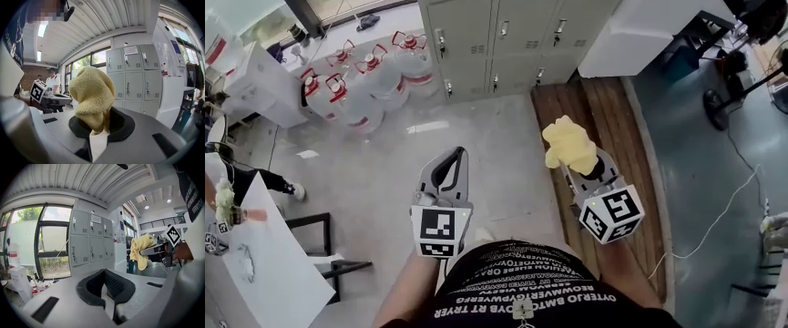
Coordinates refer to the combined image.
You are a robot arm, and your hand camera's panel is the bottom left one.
distance the cloth @ (x=142, y=243) to pixel (x=119, y=224):
7.6 feet
estimated 3D distance, pixel (x=140, y=271) to pixel (x=138, y=225):
18.1 feet
pixel (x=138, y=225) behind pixel (x=146, y=240) (depth):
15.1 feet
pixel (x=136, y=236) vs the cloth @ (x=142, y=243) depth delta:
14.6 feet
Euclidean distance pixel (x=136, y=236) to pixel (x=113, y=202):
15.0 feet
pixel (x=119, y=224) depth value:
7.1 feet
less depth (pixel (x=122, y=214) vs pixel (x=140, y=271)):
Pixel (x=140, y=271)
sensor-to-pixel (x=113, y=202) distance:
4.8 feet
